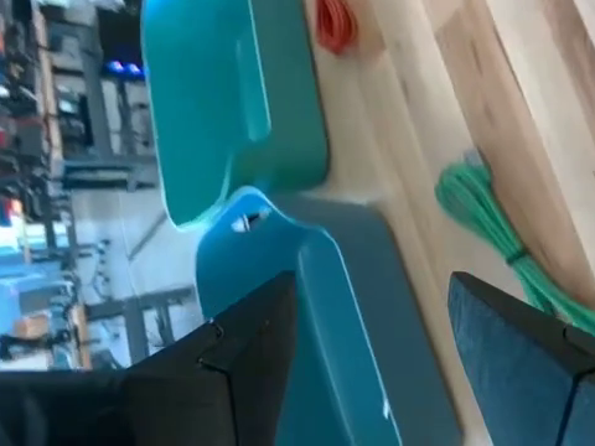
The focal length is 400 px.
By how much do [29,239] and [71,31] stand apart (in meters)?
1.761

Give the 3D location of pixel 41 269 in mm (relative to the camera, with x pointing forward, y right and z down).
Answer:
(3716, -2221, 409)

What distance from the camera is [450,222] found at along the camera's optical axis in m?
0.296

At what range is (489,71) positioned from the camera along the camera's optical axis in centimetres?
26.2

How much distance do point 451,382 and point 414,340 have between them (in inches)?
1.82

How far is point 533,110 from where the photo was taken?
0.239 metres

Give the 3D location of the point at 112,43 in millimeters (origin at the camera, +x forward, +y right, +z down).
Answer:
(3253, -1422, -1385)

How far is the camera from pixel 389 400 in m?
0.262

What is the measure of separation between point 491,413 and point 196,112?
518 millimetres

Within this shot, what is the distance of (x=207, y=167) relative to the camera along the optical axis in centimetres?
52.3

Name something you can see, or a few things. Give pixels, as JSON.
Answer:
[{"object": "green cable", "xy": [502, 236]}]

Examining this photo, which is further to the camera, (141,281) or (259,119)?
(141,281)

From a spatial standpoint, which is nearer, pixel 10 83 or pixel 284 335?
pixel 284 335

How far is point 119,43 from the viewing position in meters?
3.285

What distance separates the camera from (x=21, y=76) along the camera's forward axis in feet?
11.278

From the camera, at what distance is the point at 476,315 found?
0.274 feet

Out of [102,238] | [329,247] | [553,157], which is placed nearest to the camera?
[553,157]

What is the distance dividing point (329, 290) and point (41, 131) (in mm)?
3764
